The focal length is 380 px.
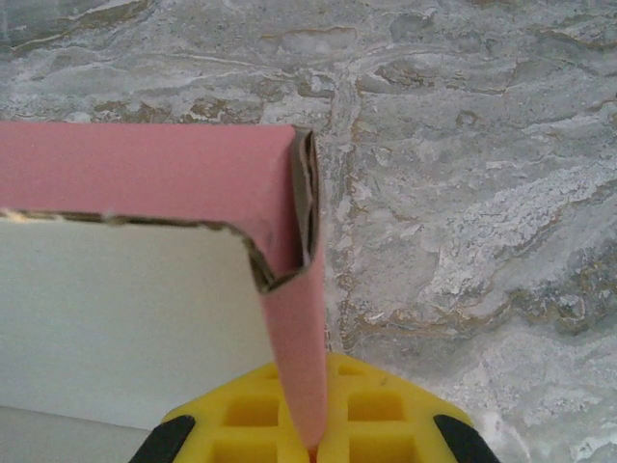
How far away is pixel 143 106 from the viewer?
26.2 centimetres

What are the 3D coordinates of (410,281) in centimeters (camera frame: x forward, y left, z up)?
(23.7, -6.3, -3.1)

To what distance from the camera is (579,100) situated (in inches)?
9.92

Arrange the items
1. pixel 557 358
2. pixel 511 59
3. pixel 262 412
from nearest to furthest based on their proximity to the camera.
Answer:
pixel 262 412
pixel 557 358
pixel 511 59

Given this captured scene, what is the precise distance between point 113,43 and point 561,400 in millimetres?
381

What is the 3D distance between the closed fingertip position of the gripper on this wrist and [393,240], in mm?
160

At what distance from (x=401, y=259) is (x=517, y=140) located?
11.3 cm

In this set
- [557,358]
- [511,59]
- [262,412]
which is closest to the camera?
[262,412]

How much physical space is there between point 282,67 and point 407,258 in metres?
0.16

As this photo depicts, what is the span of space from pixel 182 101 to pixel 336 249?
0.487 feet

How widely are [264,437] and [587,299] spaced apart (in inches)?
9.83

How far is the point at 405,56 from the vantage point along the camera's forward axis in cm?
26.1

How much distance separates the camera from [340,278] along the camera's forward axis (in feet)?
0.79

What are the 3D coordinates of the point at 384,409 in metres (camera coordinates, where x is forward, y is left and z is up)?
(0.072, -0.014, -0.034)

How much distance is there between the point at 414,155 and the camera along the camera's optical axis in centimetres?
25.0

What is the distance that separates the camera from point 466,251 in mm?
239

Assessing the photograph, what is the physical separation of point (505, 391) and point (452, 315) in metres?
0.05

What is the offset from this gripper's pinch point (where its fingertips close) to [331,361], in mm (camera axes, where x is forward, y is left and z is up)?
(-7, -4, 6)

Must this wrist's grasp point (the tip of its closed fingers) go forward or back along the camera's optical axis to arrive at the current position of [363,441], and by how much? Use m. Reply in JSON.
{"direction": "back", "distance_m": 0.035}

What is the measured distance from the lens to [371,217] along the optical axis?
0.24 m

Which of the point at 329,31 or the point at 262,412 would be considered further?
the point at 329,31

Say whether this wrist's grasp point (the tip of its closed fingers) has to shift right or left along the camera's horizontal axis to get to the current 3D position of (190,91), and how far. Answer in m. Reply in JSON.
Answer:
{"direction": "left", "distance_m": 0.085}

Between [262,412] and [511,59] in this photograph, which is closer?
[262,412]

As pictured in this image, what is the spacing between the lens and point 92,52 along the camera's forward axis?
27.0cm

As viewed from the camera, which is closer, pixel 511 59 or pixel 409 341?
pixel 409 341

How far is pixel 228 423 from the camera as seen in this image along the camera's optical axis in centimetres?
6.6

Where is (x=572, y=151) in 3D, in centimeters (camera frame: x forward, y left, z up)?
(24.7, -17.4, 5.3)
